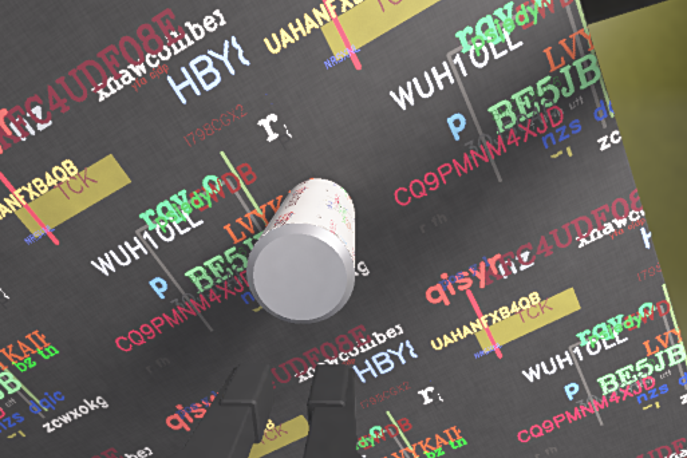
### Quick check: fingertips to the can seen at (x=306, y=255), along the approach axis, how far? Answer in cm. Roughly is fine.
~10 cm

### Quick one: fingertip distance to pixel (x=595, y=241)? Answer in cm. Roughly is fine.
~32 cm

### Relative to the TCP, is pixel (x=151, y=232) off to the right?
no

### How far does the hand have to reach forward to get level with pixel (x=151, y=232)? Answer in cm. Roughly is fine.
~23 cm

